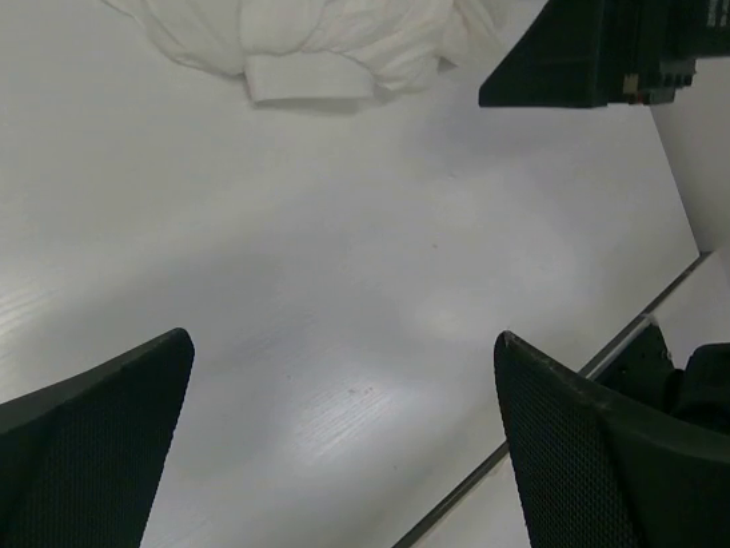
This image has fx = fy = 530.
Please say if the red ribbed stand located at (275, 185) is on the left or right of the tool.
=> I don't see the red ribbed stand anywhere in the frame.
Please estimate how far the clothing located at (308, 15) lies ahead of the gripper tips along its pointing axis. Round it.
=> Approximately 27 cm.
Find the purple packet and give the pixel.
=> I'd need a view that shows the purple packet, and this one doesn't.
